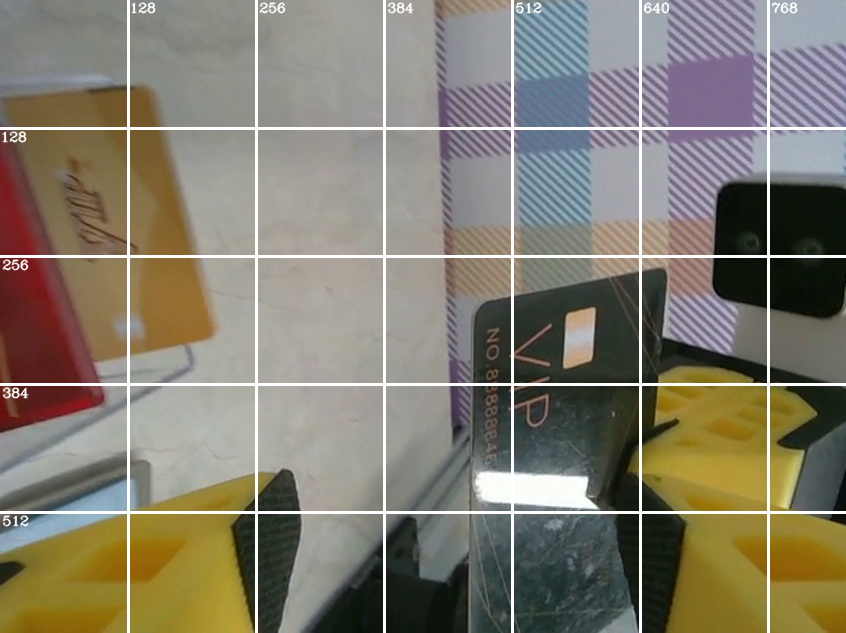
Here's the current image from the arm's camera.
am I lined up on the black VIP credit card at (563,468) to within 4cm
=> Yes.
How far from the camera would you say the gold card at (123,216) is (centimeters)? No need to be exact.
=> 18
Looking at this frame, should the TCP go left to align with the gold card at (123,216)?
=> Yes.
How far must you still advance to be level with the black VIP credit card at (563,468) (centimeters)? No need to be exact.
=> 2
